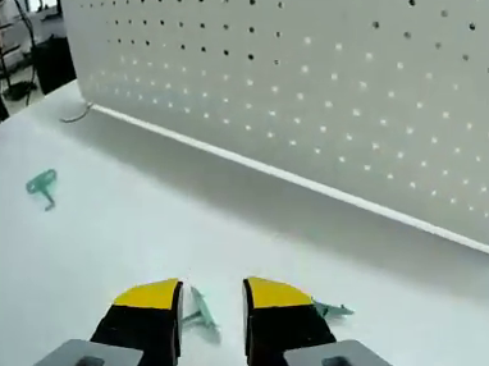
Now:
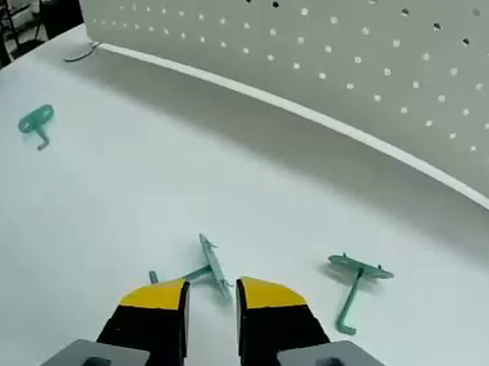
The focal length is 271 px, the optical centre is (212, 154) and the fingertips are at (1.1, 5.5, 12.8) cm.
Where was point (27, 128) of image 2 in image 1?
[33, 189]
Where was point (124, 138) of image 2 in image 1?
[122, 203]
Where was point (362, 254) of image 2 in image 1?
[330, 296]
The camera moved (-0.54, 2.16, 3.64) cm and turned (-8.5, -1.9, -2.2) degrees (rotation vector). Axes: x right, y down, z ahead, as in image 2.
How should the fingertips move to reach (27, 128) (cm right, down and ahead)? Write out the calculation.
Match in image 1: (33, 189)
Lens distortion: significant, but it mostly cancels in the depth
Corrected for the turn = (33, 189) rotated by (8.5, 1.9, 2.2) degrees = (46, 142)
Shift in x = 46 − 27 = 19 px
Pixels from centre = 46 − 212 = -166 px
Depth = (focal length × move right − pixels from centre × move ahead) / shift = (271 × (-0.54) − (-166) × 3.64) / 19 = (-146.34 − (-604.24)) / 19 = 457.9 / 19 = 24.1 cm
Right of the camera ≈ -19.9 cm
Down from the camera ≈ -2.8 cm
Offset = (right, down, depth) − fingertips = (-19.9, -2.8, 24.1) − (1.1, 5.5, 12.8) = (-21.0, -8.3, 11.3) cm
Between the fingers? no
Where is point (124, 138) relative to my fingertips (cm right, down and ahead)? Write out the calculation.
Match in image 1: (122, 203)
Lens distortion: too large to triangulate
Depth by eye ≈ 23.5 cm
Right of the camera ≈ -7.9 cm
Down from the camera ≈ -1.4 cm
Offset = (right, down, depth) − fingertips = (-7.9, -1.4, 23.5) − (1.1, 5.5, 12.8) = (-9.0, -6.9, 10.7) cm
Between the fingers? no
